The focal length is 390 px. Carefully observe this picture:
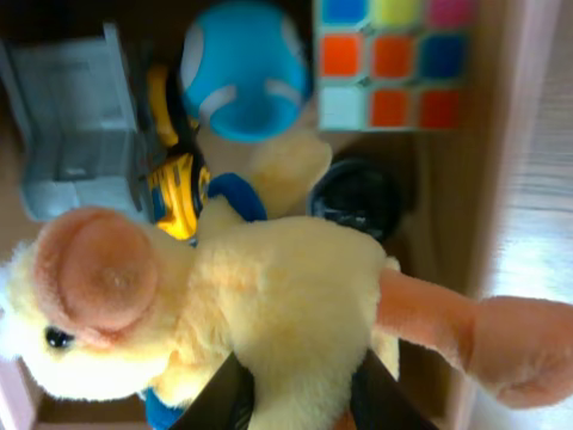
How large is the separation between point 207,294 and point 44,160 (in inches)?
4.08

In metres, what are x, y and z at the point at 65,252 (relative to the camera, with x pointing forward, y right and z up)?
(0.096, -0.053, -0.009)

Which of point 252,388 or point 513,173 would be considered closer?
point 252,388

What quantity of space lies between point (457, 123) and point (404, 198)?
0.064 meters

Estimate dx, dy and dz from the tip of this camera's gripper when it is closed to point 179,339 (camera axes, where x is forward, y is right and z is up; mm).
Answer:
(2, -30, 3)

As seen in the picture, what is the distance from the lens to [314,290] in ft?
0.272

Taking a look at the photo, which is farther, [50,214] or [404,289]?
[50,214]

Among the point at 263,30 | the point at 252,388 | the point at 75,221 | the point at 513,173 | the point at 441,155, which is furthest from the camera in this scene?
the point at 513,173

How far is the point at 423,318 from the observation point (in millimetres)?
85

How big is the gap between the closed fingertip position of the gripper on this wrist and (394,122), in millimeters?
100

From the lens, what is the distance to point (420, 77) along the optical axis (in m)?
0.147

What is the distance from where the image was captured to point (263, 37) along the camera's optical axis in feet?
0.489

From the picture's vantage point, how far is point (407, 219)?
0.218 meters

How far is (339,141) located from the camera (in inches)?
8.27

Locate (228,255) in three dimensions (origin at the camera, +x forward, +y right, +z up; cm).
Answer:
(9.2, -1.3, -0.9)

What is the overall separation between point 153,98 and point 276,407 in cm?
14.1

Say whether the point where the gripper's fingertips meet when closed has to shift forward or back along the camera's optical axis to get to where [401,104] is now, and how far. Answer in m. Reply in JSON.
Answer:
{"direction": "forward", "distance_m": 0.056}

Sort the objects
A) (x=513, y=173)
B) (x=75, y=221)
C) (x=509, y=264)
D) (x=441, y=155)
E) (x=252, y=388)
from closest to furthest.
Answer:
(x=252, y=388) < (x=75, y=221) < (x=441, y=155) < (x=513, y=173) < (x=509, y=264)

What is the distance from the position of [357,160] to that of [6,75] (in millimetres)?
152

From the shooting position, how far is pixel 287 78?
0.154m

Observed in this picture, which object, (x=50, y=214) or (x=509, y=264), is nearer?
(x=50, y=214)

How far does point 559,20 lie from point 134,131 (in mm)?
210

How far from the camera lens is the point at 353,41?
14.4 centimetres

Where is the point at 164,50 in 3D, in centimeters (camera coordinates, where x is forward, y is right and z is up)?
(20.1, -6.2, 8.4)

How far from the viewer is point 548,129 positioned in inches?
8.06

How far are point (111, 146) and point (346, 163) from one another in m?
0.108

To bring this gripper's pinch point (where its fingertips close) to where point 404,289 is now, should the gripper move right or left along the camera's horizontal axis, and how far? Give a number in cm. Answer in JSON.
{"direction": "right", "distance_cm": 2.3}
